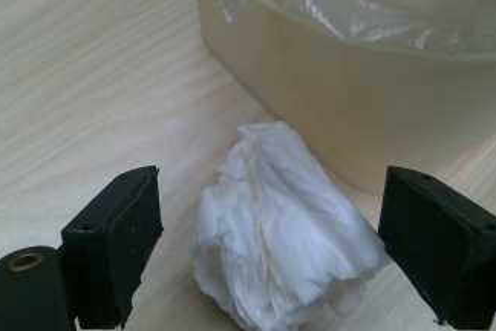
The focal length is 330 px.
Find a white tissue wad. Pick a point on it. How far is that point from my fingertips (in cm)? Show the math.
Where the fingertips would meet: at (271, 193), depth ~ 11.4 cm
White tissue wad: at (290, 255), depth ~ 8.1 cm
Ahead = object depth - fingertip depth = 8.1 - 11.4 = -3.3 cm
Right of the fingertips ~ 0.2 cm
Down from the fingertips ~ 1.3 cm
Total distance = sqrt(ahead**2 + right**2 + down**2) = sqrt((-3.3)**2 + 0.2**2 + 1.3**2) = 3.6 cm
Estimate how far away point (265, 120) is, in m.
0.158
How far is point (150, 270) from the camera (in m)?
0.124
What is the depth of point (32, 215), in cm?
13.1
